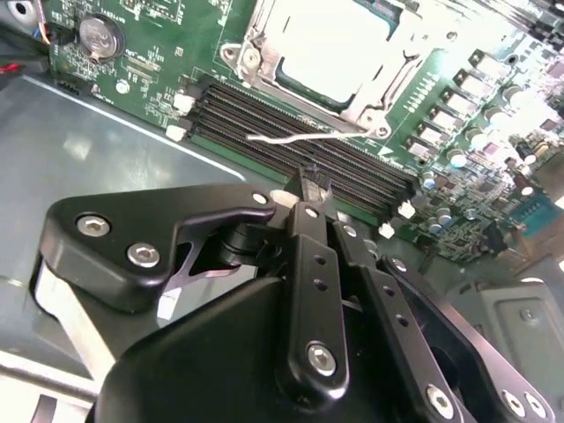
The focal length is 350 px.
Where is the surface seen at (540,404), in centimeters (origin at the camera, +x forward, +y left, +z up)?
(8.5, -6.4, -4.8)

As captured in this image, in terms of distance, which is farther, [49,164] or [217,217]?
[49,164]

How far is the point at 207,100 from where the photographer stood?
0.197 metres

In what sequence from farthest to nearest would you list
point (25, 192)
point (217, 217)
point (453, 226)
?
point (453, 226)
point (25, 192)
point (217, 217)

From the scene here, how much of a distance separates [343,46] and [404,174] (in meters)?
0.086

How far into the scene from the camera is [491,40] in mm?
161

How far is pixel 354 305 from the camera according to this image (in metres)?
0.095

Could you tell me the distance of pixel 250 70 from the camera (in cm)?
18.2

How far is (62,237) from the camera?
6.9cm

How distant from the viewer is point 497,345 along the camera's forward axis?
0.175 meters

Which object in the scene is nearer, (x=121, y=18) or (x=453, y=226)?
(x=121, y=18)

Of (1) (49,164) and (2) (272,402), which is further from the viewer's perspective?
(1) (49,164)

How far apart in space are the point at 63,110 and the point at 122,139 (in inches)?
1.46

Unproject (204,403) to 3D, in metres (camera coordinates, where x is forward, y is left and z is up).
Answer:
(0.055, 0.012, -0.031)

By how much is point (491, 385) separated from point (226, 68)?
178 millimetres

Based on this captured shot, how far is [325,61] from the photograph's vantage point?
170 mm

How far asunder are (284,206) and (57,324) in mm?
78

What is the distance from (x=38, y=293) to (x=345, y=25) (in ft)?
0.513

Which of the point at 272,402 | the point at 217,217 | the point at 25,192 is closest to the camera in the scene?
the point at 272,402

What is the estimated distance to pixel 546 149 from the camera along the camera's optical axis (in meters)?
0.188

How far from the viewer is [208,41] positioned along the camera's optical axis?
0.181 meters

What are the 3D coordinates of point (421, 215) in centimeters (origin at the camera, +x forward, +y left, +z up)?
(23.1, -9.3, -0.4)

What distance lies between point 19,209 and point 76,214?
101mm
